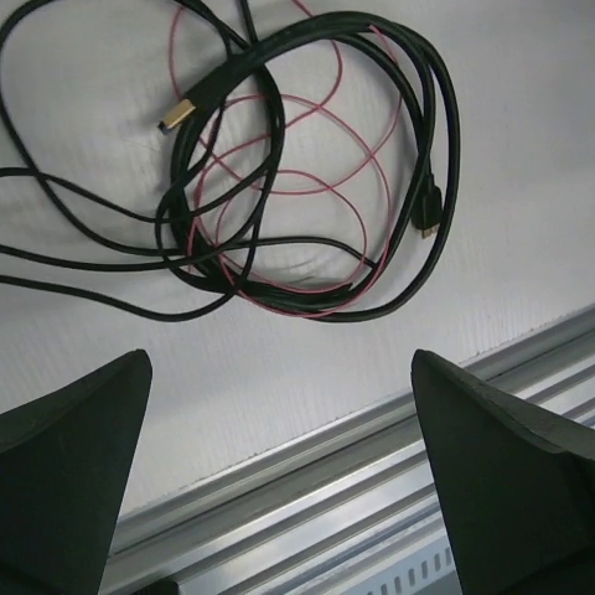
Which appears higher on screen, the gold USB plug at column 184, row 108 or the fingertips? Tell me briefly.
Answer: The gold USB plug at column 184, row 108 is higher in the 2D image.
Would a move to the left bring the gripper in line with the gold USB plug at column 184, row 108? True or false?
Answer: true
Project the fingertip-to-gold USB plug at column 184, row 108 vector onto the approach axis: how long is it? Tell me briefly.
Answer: That'd be 3.0 in.
